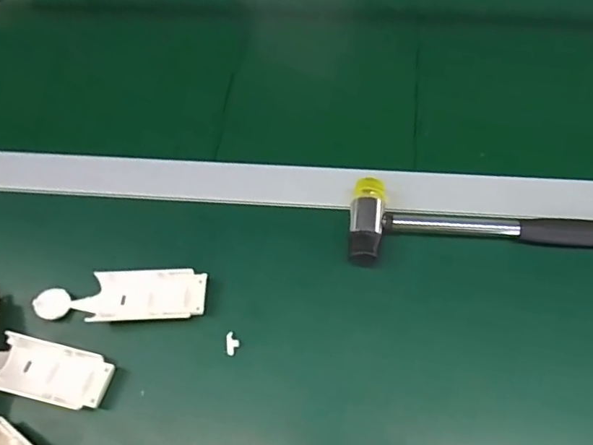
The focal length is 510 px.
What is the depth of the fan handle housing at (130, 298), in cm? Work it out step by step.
Edge pixels: (33, 299), (205, 293)
Physical size ≈ 13.6 cm
Size in pixels = √((205 - 33)² + (299 - 293)²) = 172 px
Depth = focal length · physical size / size in pixels = 510 · 13.6 / 172 = 40.3 cm
